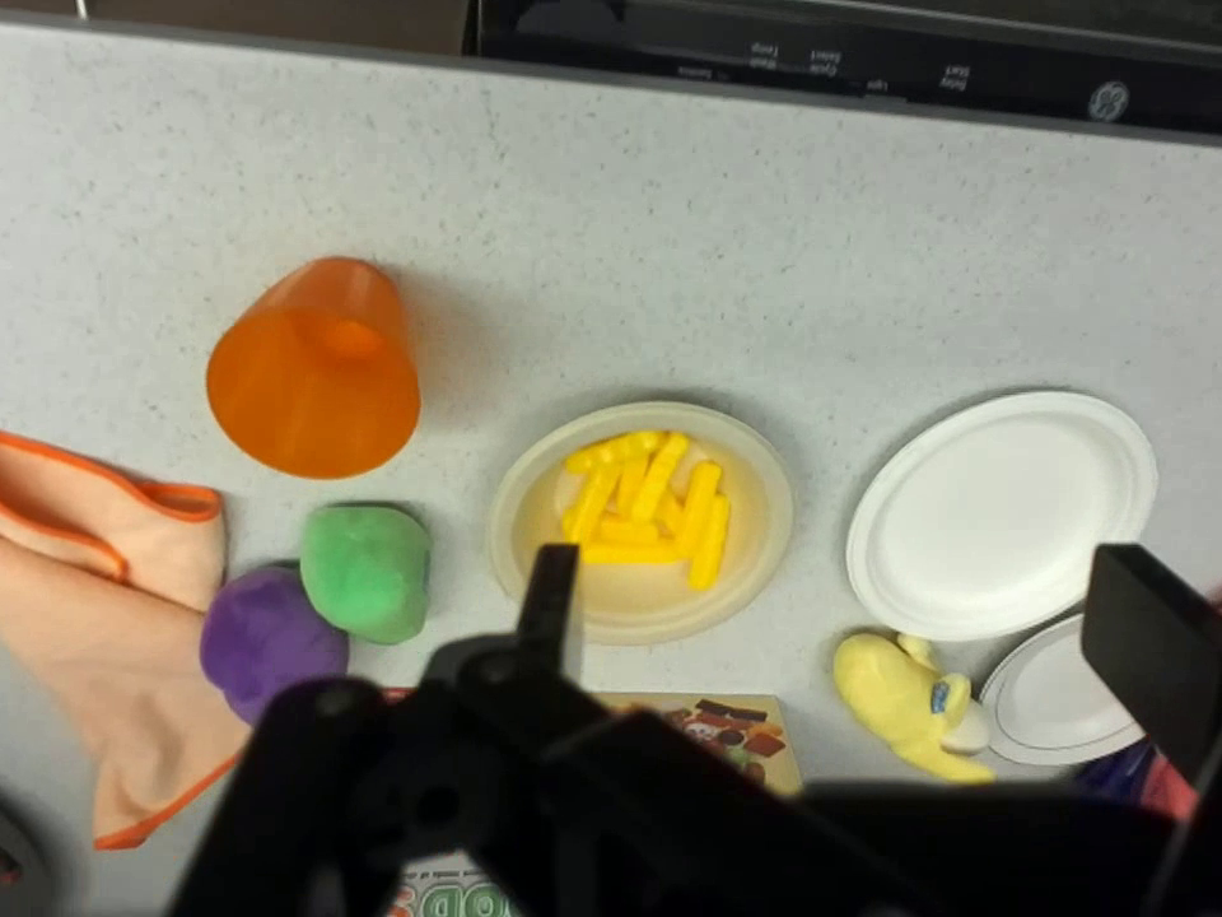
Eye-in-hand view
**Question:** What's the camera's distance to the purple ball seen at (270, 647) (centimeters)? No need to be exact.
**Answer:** I'd say 46 centimeters.

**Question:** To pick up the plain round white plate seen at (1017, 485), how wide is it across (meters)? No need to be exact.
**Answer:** Maybe 0.18 meters.

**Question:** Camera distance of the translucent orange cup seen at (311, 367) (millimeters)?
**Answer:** About 421 millimeters.

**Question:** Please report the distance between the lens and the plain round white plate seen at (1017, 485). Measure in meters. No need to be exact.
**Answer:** Estimated at 0.53 meters.

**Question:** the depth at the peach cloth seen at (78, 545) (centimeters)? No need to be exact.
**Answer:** Maybe 46 centimeters.

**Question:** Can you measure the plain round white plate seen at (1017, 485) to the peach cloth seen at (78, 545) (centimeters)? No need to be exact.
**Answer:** Roughly 50 centimeters in a straight line.

